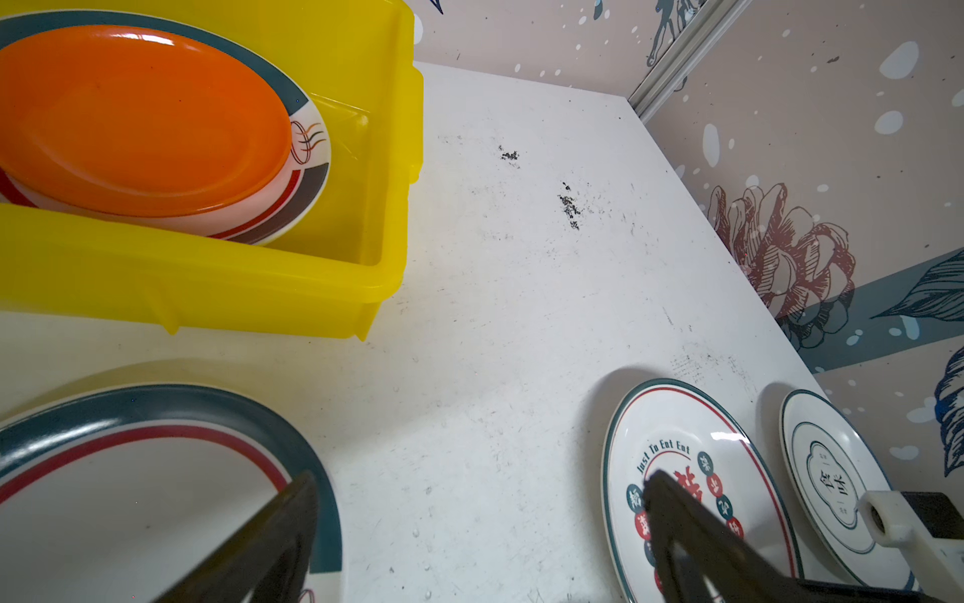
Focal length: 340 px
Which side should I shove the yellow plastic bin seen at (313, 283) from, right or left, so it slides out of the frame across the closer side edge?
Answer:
right
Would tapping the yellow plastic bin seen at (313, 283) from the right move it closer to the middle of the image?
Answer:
no
